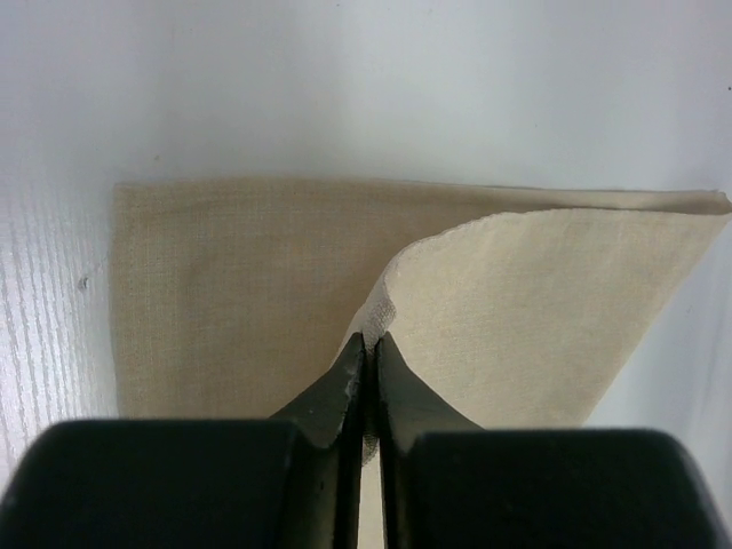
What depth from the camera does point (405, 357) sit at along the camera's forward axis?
263mm

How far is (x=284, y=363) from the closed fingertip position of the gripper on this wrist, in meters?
0.093

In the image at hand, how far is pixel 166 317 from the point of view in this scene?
0.194m

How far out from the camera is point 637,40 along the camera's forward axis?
0.309 m

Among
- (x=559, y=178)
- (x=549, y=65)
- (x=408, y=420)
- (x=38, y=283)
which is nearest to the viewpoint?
(x=408, y=420)

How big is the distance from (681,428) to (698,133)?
12.26 inches

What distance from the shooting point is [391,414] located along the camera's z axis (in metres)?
0.078

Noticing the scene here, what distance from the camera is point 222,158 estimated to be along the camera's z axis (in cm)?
19.2

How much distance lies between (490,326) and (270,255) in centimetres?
15.6

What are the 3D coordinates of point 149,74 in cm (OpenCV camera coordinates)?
(-8.7, -7.9, 17.2)

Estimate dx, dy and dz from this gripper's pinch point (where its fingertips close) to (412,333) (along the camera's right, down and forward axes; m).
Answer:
(0.025, 0.014, 0.113)

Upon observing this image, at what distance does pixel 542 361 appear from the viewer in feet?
1.080

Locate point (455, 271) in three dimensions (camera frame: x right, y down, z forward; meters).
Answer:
(0.050, -0.003, 0.267)

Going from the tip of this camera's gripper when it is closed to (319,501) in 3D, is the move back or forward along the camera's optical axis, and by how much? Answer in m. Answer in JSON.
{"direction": "back", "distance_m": 0.099}

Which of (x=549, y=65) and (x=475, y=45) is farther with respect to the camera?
(x=549, y=65)

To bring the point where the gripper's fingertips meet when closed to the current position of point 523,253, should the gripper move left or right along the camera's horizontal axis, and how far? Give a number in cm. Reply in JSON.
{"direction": "right", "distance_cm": 10.1}

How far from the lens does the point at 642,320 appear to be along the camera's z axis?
38.8 cm

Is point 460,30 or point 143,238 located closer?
point 143,238

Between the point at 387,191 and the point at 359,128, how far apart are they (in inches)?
1.37

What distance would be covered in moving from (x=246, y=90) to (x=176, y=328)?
108 millimetres

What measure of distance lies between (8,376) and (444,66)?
0.794 ft

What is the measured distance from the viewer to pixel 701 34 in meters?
0.344

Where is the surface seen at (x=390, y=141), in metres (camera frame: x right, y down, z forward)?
(0.009, -0.070, 0.230)

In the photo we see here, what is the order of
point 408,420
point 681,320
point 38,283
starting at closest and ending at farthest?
point 408,420 → point 38,283 → point 681,320

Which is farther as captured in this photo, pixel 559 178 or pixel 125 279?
pixel 559 178

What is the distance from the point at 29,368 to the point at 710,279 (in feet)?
1.771

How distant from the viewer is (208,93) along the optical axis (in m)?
0.184
